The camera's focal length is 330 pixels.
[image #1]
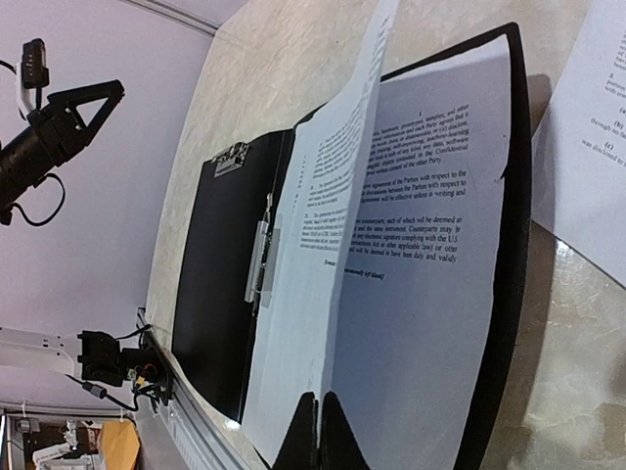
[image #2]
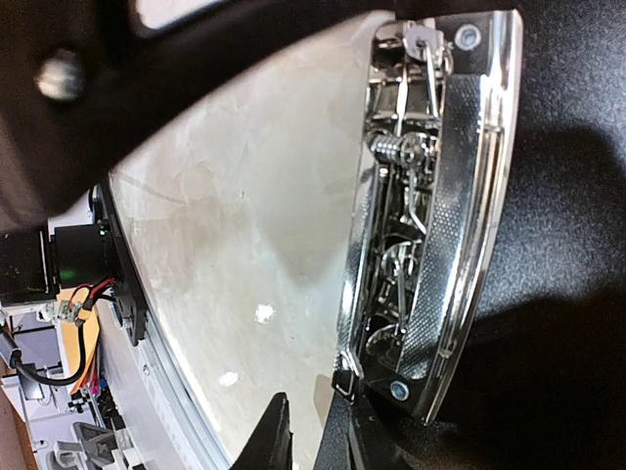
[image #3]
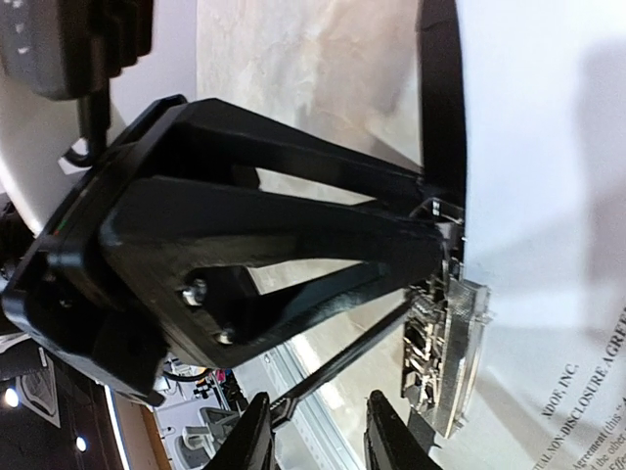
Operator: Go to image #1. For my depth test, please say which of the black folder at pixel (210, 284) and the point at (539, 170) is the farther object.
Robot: the black folder at pixel (210, 284)
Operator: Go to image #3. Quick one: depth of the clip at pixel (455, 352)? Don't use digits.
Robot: nine centimetres
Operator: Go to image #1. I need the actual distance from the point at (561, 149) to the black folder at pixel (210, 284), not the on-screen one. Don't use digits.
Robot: thirty-eight centimetres
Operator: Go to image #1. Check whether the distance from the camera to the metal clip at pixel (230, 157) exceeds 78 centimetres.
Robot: no
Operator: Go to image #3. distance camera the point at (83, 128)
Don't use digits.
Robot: eight centimetres
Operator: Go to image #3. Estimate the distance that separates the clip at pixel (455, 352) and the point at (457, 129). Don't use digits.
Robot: seven centimetres
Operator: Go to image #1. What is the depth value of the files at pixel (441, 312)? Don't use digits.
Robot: thirteen centimetres
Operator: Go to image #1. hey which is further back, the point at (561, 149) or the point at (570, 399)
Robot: the point at (561, 149)
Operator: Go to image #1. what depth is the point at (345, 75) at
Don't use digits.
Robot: twenty-eight centimetres
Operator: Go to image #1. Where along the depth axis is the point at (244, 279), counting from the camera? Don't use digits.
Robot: thirty-three centimetres
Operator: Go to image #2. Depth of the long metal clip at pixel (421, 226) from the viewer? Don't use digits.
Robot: eight centimetres
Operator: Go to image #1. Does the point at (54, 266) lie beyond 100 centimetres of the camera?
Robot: no
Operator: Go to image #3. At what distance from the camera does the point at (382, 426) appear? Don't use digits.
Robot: seven centimetres
